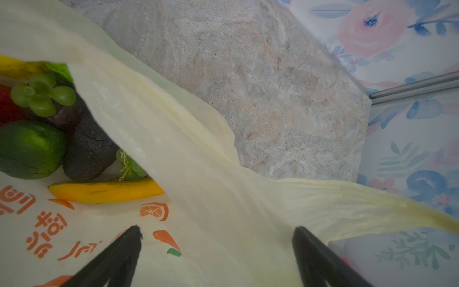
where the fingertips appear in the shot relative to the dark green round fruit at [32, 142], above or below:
below
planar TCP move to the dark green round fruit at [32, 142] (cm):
left: 17.7; up: 2.1
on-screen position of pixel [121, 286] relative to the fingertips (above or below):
below
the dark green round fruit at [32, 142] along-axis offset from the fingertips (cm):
7.1
